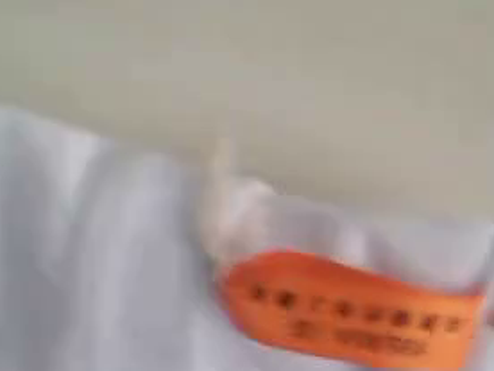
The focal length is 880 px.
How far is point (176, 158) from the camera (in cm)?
20.4
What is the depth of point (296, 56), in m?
0.208
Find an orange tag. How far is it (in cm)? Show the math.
Pixel: (306, 303)
Edges: (336, 356), (357, 269)
Size in the image = √((357 − 336)² + (356 − 269)²) = 89 px
Physical size ≈ 1.9 cm
Distance = focal length × physical size / size in the image = 880 × 1.9 / 89 = 18.8 cm
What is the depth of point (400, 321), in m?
0.180
